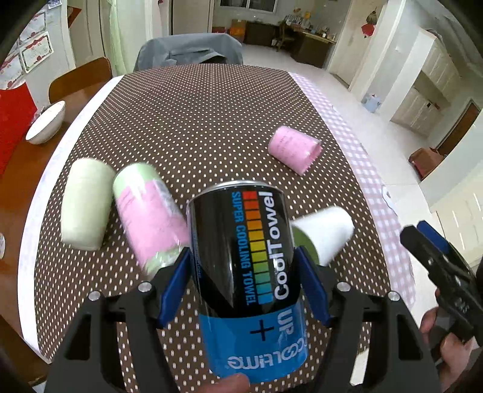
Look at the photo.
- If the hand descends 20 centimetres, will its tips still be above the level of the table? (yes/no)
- No.
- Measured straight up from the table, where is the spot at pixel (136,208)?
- 6.0 centimetres.
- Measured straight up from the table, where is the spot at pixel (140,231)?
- 5.8 centimetres.
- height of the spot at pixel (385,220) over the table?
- 0.0 centimetres.
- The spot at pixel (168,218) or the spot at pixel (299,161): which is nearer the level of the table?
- The spot at pixel (299,161).
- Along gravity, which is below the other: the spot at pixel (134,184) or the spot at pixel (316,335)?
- The spot at pixel (316,335).
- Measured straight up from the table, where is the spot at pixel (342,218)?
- 5.2 centimetres.
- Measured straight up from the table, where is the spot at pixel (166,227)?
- 6.0 centimetres.
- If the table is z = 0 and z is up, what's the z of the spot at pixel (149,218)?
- 6.1 centimetres.
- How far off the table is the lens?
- 22.2 centimetres.
